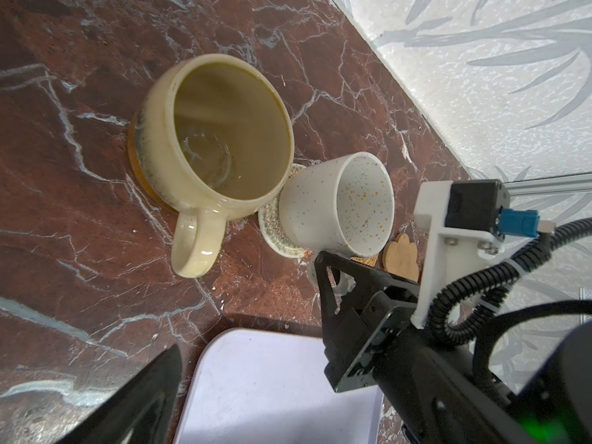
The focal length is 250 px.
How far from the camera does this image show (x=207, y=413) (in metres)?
0.23

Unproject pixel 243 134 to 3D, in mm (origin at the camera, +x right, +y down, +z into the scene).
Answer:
(-44, -69, 209)

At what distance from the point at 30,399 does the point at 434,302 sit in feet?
0.87

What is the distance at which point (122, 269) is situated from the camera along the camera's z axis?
19.8 cm

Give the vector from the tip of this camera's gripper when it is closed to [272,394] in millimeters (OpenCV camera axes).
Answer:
(-25, 128, 183)

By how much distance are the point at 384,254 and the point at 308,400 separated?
0.23 metres

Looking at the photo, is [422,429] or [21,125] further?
[21,125]

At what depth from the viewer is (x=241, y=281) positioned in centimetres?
26.0

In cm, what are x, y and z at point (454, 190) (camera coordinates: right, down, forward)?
(9.9, -1.9, 15.5)

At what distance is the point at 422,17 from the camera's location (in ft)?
1.27

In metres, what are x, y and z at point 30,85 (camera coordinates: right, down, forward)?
(-0.178, -0.086, 0.168)

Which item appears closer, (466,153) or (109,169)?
(109,169)

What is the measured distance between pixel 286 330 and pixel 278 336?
19 millimetres

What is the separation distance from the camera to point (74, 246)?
180 mm

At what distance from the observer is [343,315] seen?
0.584 feet

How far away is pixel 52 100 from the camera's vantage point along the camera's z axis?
0.17 m

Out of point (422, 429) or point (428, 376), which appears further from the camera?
point (422, 429)

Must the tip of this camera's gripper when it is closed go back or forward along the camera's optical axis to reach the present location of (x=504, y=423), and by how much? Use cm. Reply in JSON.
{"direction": "back", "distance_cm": 3.4}

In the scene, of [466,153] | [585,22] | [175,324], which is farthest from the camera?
[466,153]

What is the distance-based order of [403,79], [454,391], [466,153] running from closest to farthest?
[454,391] < [403,79] < [466,153]

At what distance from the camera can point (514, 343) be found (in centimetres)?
64.7

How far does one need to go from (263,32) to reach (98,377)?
34.2 centimetres

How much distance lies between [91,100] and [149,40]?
6.9cm

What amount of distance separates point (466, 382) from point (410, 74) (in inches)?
21.45

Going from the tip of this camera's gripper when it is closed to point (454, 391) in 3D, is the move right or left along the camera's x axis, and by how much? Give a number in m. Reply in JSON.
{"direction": "right", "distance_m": 0.046}

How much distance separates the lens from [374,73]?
41.1 centimetres

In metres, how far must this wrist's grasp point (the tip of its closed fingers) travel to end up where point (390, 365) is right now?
0.09
